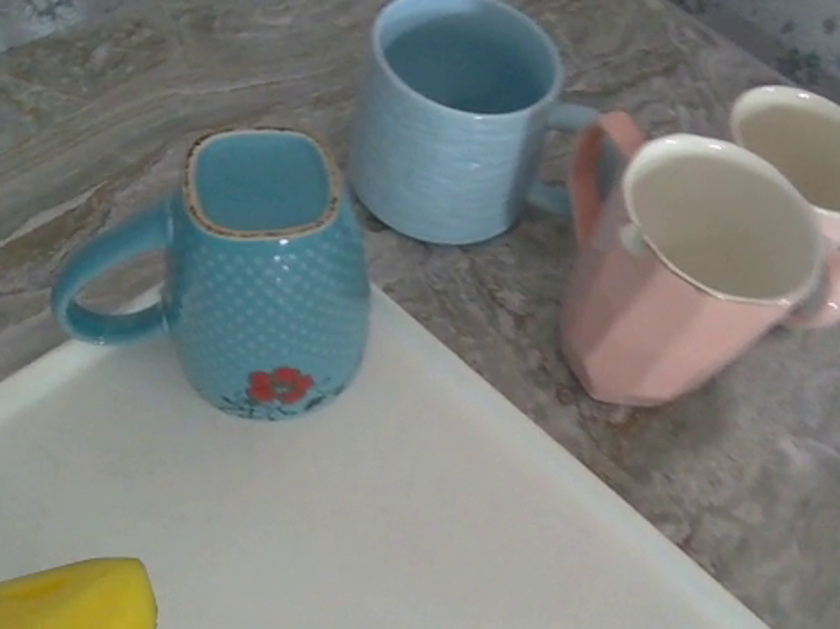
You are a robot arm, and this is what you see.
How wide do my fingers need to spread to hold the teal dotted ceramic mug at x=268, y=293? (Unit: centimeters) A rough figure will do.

Approximately 9 centimeters.

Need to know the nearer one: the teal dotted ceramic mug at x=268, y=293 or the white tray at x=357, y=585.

The teal dotted ceramic mug, it seems.

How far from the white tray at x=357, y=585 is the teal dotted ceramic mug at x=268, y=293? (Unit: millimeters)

~120 millimeters

